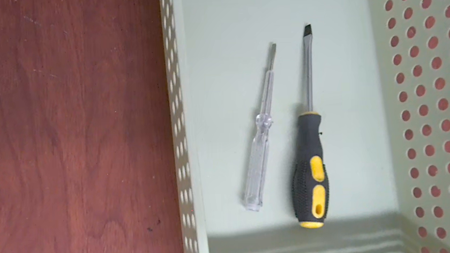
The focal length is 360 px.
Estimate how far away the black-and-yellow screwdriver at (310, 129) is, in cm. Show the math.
True size ≈ 16.0 cm
Edges: (310, 25), (310, 228)
Apparent size = 228 − 25 = 203 px
Depth = focal length × true size / apparent size = 360 × 16.0 / 203 = 28.4 cm
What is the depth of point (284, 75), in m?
0.302
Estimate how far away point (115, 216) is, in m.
0.265
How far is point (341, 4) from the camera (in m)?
0.321
